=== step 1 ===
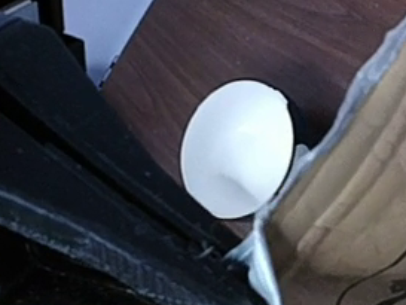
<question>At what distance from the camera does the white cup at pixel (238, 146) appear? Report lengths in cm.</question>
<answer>About 44.1 cm.</answer>
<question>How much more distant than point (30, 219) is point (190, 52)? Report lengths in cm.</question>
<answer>About 46.0 cm.</answer>
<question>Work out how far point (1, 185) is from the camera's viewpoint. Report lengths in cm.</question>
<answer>About 7.9 cm.</answer>
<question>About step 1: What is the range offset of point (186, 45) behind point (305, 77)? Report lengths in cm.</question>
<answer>About 11.2 cm.</answer>
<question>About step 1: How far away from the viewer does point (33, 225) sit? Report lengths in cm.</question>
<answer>About 8.2 cm.</answer>
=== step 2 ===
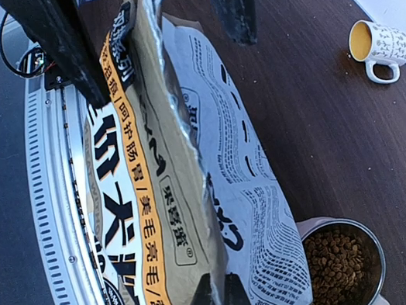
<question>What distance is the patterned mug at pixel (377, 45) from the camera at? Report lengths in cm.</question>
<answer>About 39.7 cm.</answer>
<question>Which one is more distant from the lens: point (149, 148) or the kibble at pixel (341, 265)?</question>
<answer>The kibble at pixel (341, 265).</answer>
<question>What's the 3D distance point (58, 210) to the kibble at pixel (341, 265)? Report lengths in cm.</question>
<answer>About 39.7 cm.</answer>
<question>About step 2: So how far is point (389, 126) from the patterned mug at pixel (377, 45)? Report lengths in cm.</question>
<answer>About 16.0 cm.</answer>
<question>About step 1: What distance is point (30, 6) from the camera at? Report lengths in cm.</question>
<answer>About 12.7 cm.</answer>
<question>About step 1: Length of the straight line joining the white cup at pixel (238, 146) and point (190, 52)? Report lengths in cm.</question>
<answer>About 15.0 cm.</answer>
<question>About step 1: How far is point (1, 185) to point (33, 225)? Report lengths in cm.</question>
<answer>About 0.9 cm.</answer>
